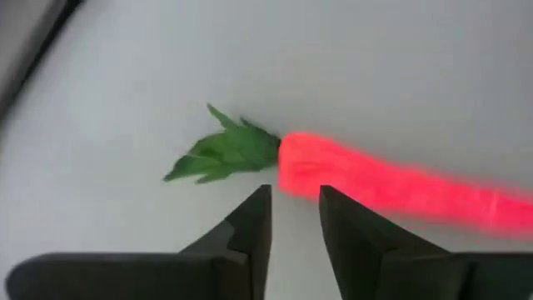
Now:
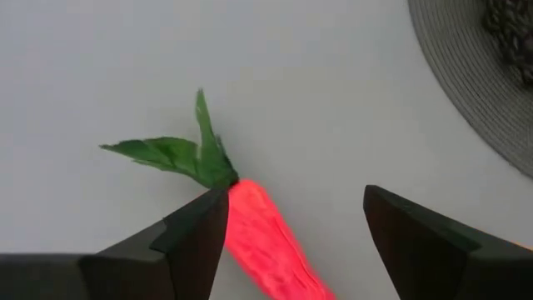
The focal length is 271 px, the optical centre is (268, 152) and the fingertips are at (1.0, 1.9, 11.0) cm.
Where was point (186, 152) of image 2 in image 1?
[226, 145]
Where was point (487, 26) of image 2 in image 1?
out of view
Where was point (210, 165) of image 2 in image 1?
[251, 143]
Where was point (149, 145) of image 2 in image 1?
[194, 155]
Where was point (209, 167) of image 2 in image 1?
[251, 145]
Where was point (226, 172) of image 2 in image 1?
[266, 141]
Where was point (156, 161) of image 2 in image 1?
[209, 167]
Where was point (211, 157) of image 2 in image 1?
[247, 136]
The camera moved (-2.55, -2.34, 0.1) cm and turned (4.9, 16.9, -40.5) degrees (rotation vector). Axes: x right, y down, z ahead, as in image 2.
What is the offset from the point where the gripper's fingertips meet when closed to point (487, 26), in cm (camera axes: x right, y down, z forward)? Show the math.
In image 1: out of view, so can't triangulate
Depth by eye ≈ 23.8 cm
Right of the camera ≈ 19.5 cm
Down from the camera ≈ -11.3 cm
Offset = (right, down, depth) - fingertips = (19.5, -11.3, 23.8) - (1.0, 1.9, 11.0) = (18.5, -13.2, 12.8) cm
Would the fingertips close on that exact spot? no
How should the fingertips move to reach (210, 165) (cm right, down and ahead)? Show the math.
In image 1: (251, 143)
Lens distortion: small
Without the rotation = (251, 143) rotated by (-4.9, -16.9, 40.5) degrees = (176, 127)
Shift in y = 127 - 165 = -38 px
Pixels from centre = 127 - 152 = -25 px
Depth = (focal length × move down - pixels from centre × move ahead) / shift = (271 × (-2.34) - (-25) × 0.1) / (-38) = (-634.14 - (-2.5)) / (-38) = -631.64 / (-38) = 16.6 cm
Right of the camera = (x - centre x) × depth / focal length = (210 - 268) × 16.6 / 271 = -3.6 cm
Down from the camera = (y - centre y) × depth / focal length = (165 - 152) × 16.6 / 271 = 0.8 cm
Offset = (right, down, depth) - fingertips = (-3.6, 0.8, 16.6) - (1.0, 1.9, 11.0) = (-4.6, -1.1, 5.6) cm
Would the fingertips close on that exact spot? no
